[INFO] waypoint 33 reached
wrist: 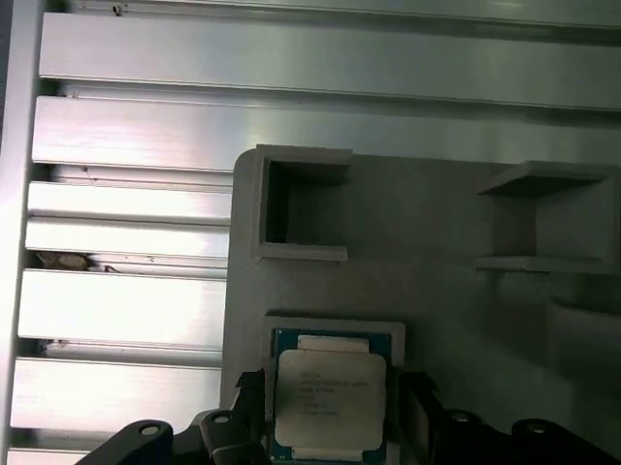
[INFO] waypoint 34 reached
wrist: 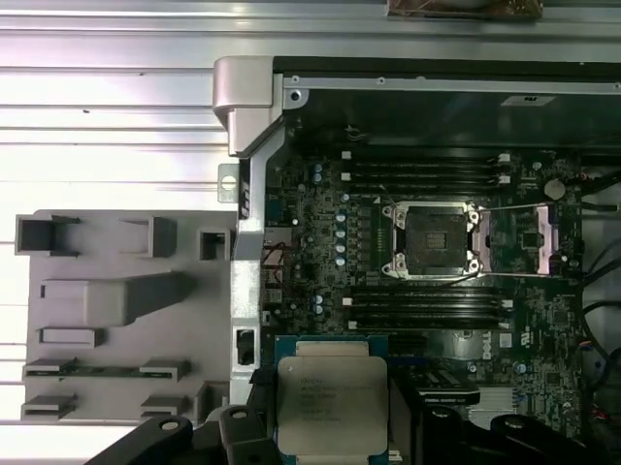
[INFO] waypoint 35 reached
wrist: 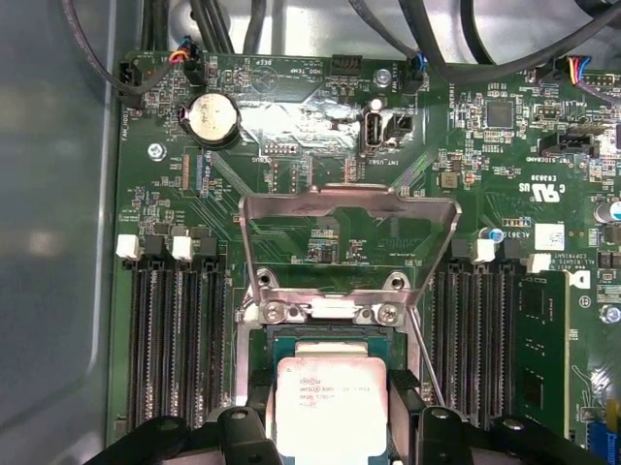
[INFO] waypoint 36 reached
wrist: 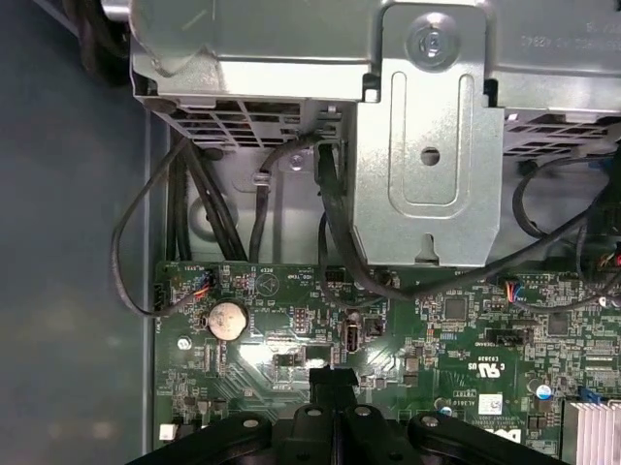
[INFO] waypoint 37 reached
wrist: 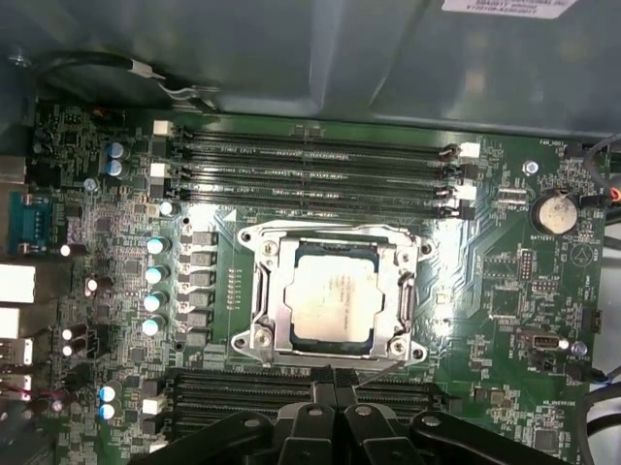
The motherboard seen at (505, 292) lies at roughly 21 centimeters from the camera.
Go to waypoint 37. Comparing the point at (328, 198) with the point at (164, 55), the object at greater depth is the point at (328, 198).
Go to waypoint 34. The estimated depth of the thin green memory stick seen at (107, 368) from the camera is 37 centimeters.
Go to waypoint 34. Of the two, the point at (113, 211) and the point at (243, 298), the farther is the point at (113, 211).
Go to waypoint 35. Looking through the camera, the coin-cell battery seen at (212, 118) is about 16 centimeters away.
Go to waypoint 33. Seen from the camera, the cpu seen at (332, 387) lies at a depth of 15 centimeters.
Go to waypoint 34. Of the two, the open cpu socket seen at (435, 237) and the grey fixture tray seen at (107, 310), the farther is the open cpu socket.
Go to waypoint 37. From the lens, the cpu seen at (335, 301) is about 20 centimeters away.
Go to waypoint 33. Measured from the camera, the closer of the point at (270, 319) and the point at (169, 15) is the point at (270, 319).
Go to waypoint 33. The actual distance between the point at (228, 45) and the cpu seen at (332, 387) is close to 16 centimeters.
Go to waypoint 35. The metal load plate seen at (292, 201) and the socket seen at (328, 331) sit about 6 centimeters from each other.
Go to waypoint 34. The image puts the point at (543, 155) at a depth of 37 centimeters.
